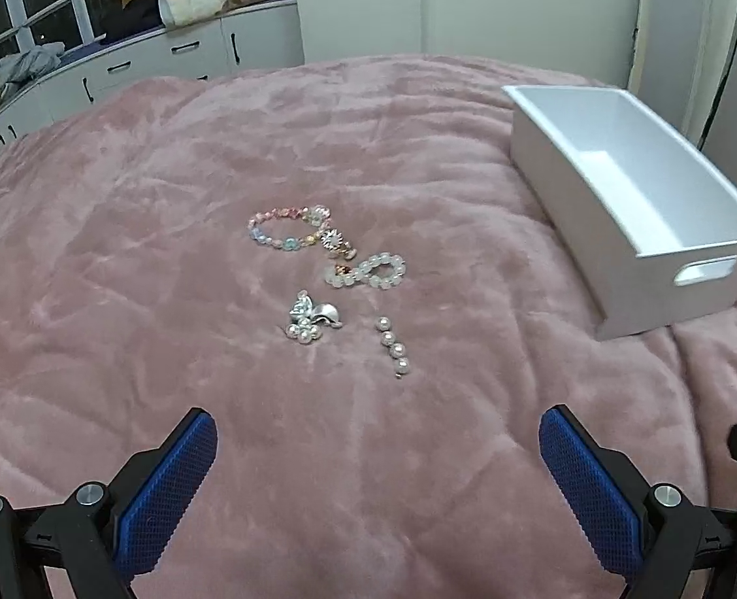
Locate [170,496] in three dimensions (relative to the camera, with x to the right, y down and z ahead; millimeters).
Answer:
(-47, 47, 79)

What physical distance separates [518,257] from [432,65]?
0.48m

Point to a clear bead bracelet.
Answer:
[368, 273]

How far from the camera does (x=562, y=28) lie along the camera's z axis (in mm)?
1071

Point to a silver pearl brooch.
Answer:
[311, 316]

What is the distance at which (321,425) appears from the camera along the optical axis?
27.1 centimetres

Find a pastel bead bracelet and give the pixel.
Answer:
[281,228]

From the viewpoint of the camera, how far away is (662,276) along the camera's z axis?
236 mm

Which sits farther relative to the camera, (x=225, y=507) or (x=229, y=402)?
(x=229, y=402)

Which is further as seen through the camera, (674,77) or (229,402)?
(674,77)

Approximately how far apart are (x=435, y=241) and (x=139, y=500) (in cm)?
34.1

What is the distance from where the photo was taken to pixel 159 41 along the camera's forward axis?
125.3 centimetres

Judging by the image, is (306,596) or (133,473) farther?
(306,596)

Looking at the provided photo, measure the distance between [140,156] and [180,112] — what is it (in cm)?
15.1

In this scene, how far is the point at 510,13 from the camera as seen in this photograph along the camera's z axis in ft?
3.46

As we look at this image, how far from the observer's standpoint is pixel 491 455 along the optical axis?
249mm

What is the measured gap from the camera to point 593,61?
3.775 feet

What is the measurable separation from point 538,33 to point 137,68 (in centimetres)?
163.4

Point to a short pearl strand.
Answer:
[393,347]

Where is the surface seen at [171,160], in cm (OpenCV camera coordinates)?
(-27.2, -19.1, 48.2)

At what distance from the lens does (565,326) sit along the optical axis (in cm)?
30.1
